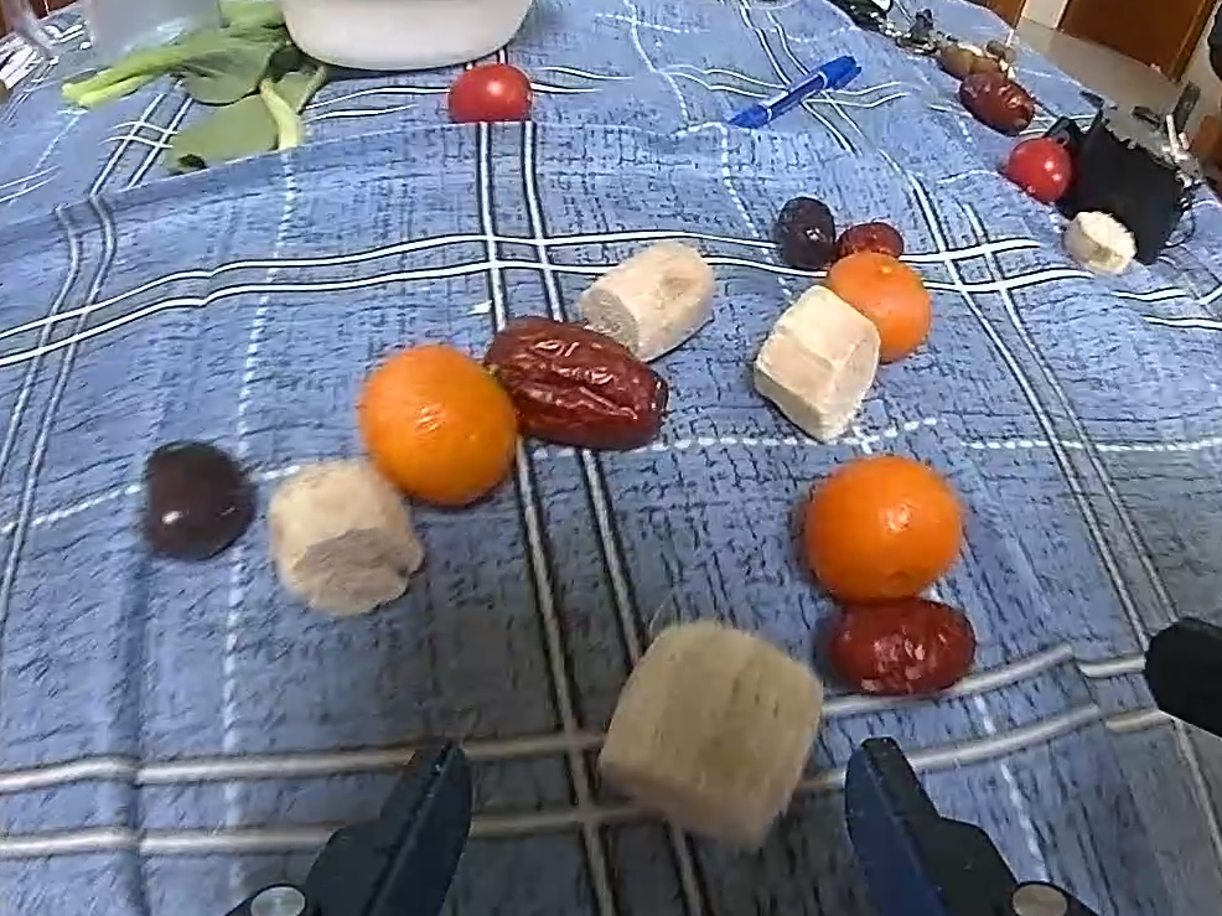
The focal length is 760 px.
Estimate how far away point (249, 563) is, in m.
0.152
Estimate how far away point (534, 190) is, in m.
0.239
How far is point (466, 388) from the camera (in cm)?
14.9
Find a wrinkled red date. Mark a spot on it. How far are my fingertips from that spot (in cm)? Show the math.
Where the fingertips would meet: pixel (658, 750), depth ≈ 13.1 cm
Wrinkled red date: pixel (570, 379), depth ≈ 16.6 cm
Ahead = object depth − fingertip depth = 16.6 − 13.1 = 3.5 cm
Right of the fingertips ≈ -2.0 cm
Down from the fingertips ≈ -7.3 cm
Distance = √(ahead² + right² + down²) = √(3.5² + (-2.0)² + (-7.3)²) = 8.3 cm
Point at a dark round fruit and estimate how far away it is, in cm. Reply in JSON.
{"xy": [198, 492], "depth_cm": 14.2}
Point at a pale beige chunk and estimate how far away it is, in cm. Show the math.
Pixel: (714, 722)
Edges: (626, 685), (801, 773)
Size in pixels = √((801 − 626)² + (773 − 685)²) = 196 px
Actual size ≈ 3.3 cm
Depth = focal length × actual size ÷ size in pixels = 760 × 3.3 ÷ 196 = 12.8 cm
